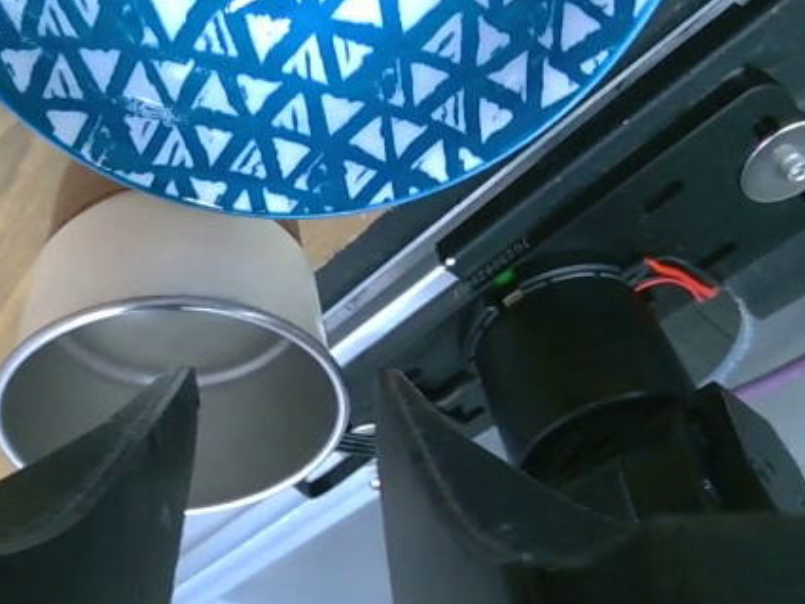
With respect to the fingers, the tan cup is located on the left.
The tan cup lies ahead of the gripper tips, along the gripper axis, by 1 cm.
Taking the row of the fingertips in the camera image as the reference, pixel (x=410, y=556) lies below it.
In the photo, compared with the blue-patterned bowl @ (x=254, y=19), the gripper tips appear lower.
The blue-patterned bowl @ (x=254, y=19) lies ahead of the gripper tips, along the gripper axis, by 6 cm.
